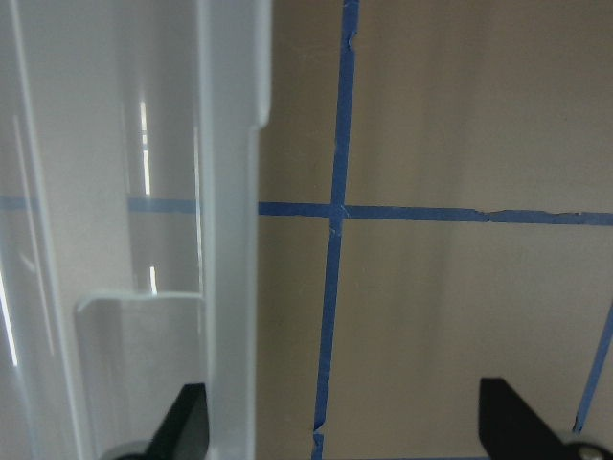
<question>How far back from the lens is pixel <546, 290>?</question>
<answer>About 14 in.</answer>
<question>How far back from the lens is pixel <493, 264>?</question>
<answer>About 14 in.</answer>
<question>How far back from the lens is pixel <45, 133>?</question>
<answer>About 12 in.</answer>
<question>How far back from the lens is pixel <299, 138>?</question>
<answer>About 12 in.</answer>
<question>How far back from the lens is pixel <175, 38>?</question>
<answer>About 11 in.</answer>
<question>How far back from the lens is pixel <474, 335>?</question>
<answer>About 14 in.</answer>
